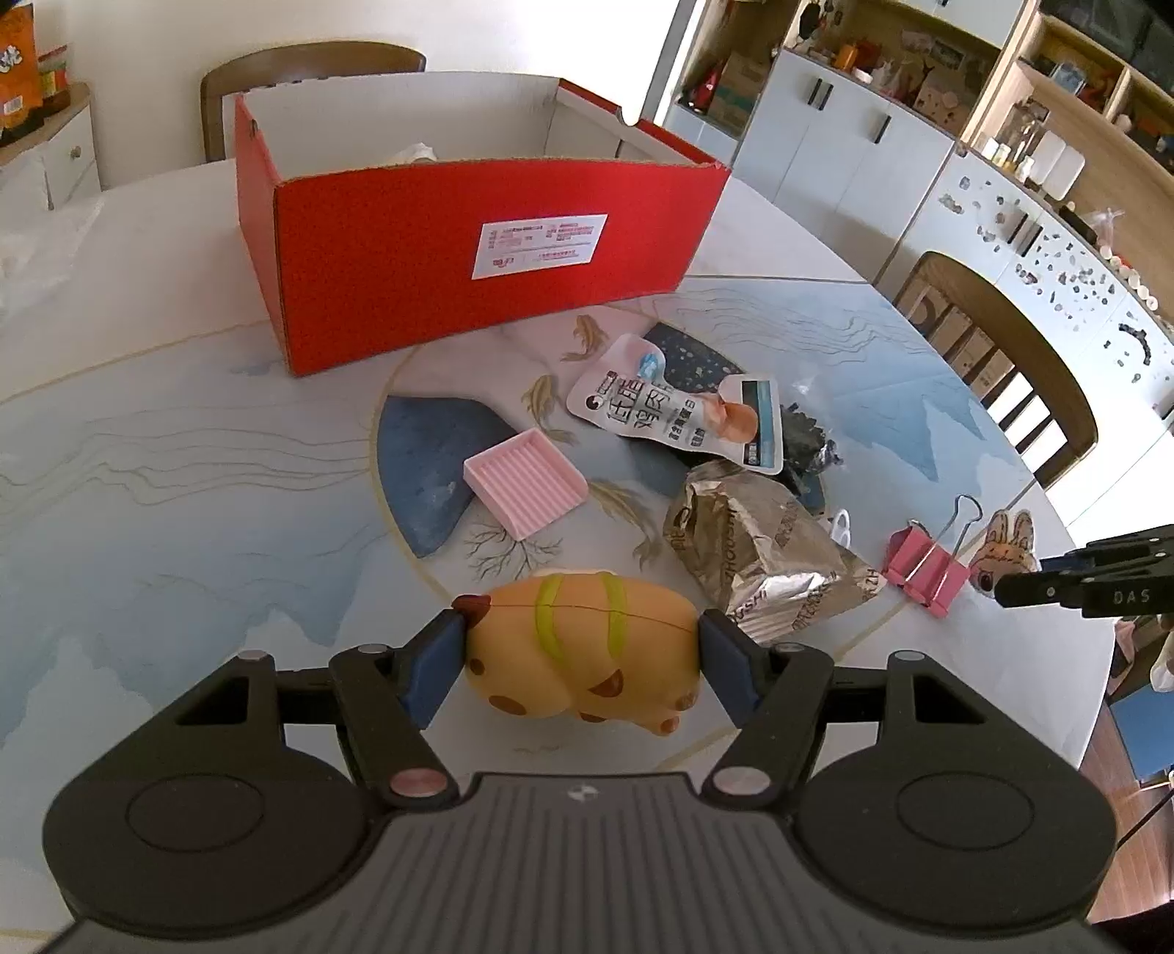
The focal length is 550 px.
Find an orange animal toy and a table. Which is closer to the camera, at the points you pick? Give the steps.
Orange animal toy: at (588, 646), depth ≈ 13.5 cm
Table: at (184, 529), depth ≈ 19.0 cm
Depths: 13.5 < 19.0
Closer: orange animal toy
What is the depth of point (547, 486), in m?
0.248
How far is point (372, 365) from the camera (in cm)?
27.2
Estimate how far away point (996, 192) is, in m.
1.307
